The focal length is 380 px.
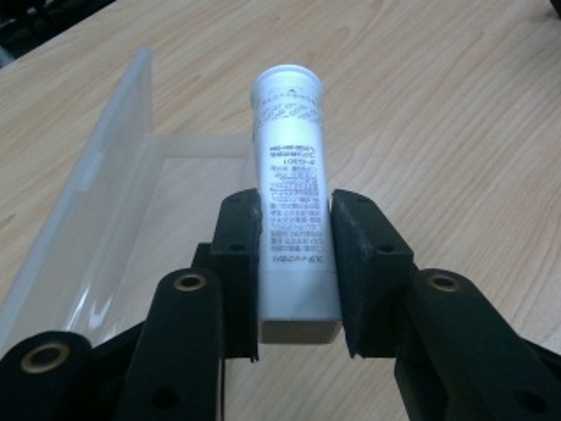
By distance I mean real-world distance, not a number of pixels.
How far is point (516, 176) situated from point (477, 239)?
5.1cm

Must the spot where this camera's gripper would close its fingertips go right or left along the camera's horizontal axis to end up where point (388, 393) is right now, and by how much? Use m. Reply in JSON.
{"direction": "right", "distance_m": 0.044}

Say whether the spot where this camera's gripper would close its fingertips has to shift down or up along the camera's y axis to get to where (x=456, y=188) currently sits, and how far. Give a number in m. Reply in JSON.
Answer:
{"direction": "up", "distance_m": 0.020}

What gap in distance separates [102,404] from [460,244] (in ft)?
0.626

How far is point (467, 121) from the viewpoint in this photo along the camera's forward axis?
0.827ft

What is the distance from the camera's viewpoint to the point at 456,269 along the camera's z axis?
198 mm

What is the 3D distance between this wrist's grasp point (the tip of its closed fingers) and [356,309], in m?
0.037

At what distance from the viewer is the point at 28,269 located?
125 millimetres

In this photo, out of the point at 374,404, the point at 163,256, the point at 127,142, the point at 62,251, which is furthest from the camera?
the point at 163,256

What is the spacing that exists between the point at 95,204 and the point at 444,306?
0.152 m

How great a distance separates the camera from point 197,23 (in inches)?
14.02

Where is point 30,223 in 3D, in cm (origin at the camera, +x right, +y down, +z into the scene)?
(-16.9, 0.9, 24.7)

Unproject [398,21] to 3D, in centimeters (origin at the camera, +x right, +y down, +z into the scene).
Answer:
(9.7, -15.6, 32.0)

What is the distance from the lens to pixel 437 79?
27.6 centimetres

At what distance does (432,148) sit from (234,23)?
0.219 meters

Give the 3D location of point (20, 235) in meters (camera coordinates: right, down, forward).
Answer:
(-0.174, 0.017, 0.243)

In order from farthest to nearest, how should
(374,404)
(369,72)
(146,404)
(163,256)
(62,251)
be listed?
(369,72) → (163,256) → (374,404) → (62,251) → (146,404)

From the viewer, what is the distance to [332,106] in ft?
0.899

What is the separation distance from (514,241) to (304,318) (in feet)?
0.536

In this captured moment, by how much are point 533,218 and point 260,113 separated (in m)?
0.167

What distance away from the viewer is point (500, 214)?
21.3cm

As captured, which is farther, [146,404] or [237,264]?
[237,264]

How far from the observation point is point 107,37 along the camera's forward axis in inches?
14.25

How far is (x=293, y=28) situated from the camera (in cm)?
33.2

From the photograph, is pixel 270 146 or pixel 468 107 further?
pixel 468 107

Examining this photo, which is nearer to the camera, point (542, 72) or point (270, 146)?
point (270, 146)

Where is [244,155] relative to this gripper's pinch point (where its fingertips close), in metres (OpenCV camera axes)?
(-0.028, -0.045, 0.143)
